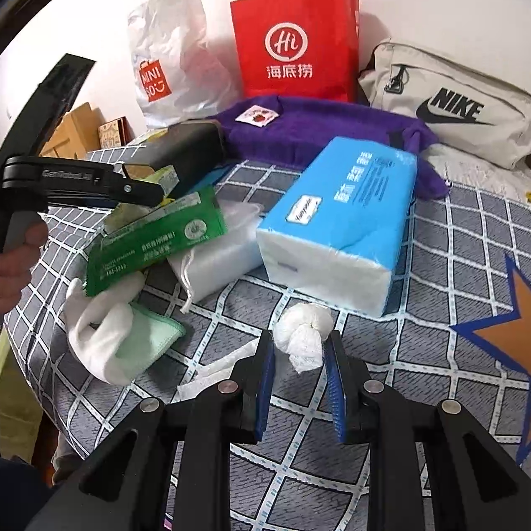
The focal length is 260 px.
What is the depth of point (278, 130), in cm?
37.8
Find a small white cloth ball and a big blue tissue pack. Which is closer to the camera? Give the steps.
Small white cloth ball: pixel (306, 333), depth ≈ 10.3 cm
Big blue tissue pack: pixel (337, 222), depth ≈ 15.1 cm
Depths: 10.3 < 15.1
Closer to the camera: small white cloth ball
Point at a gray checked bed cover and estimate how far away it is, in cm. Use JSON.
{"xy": [462, 280], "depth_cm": 18.7}
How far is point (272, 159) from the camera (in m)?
0.30
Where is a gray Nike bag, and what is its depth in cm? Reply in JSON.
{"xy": [454, 109], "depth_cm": 30.7}
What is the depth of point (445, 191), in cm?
25.2
